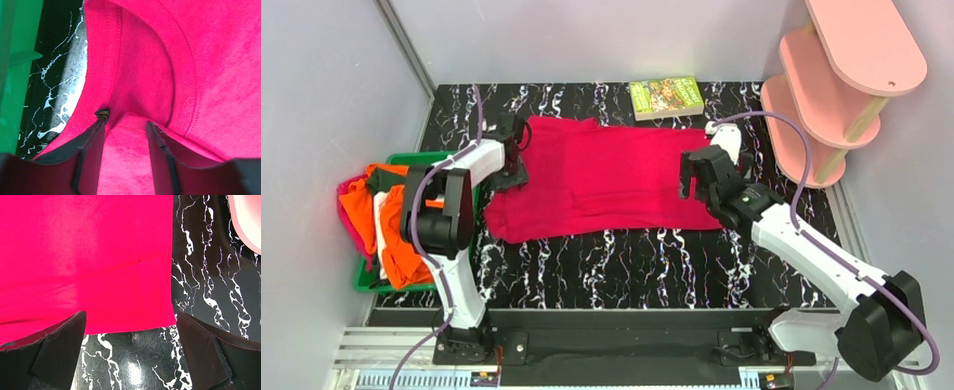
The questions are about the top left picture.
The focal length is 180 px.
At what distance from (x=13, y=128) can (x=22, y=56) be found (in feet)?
0.237

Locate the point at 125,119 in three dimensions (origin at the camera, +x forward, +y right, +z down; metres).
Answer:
(0.145, -0.004, 0.017)

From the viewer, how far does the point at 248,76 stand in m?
0.131

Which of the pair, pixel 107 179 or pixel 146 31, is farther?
pixel 107 179

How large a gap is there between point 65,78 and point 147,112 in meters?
0.071

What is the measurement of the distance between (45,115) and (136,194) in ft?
0.371

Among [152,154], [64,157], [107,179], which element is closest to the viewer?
[64,157]

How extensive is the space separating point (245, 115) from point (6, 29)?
163 mm

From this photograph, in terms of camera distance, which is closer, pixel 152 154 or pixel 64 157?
pixel 64 157

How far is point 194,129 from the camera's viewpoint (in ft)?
0.491

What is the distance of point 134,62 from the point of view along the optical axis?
0.439 feet

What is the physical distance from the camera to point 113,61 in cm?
13.4

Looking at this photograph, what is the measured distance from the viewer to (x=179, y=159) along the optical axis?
7.3 cm

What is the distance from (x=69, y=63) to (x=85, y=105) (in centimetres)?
3.5

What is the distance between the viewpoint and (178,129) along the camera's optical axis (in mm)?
148

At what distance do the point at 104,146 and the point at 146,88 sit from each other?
0.064m

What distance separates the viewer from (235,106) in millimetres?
140

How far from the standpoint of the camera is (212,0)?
11.5 centimetres

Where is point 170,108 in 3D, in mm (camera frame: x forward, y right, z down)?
(143, 31, 8)

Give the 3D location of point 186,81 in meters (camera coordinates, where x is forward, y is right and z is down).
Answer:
(0.134, 0.040, -0.012)

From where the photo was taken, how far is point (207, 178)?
0.153 ft

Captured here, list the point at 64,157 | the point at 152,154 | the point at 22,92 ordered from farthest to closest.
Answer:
the point at 22,92 → the point at 152,154 → the point at 64,157

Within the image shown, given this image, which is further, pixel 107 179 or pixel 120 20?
pixel 107 179
